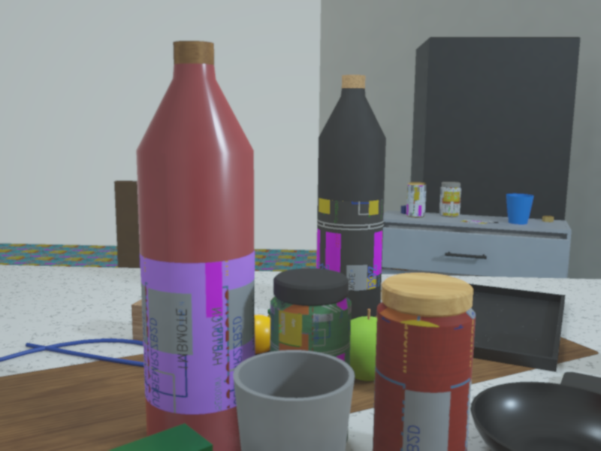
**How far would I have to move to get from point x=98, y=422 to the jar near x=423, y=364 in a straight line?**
288 mm

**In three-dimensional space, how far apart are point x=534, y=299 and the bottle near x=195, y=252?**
611 mm

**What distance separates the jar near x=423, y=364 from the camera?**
405 mm

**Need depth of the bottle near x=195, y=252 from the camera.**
430 mm

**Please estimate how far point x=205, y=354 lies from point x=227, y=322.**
28 mm

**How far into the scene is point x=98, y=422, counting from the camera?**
517 mm

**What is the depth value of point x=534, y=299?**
874 mm

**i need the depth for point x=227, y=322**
448 mm

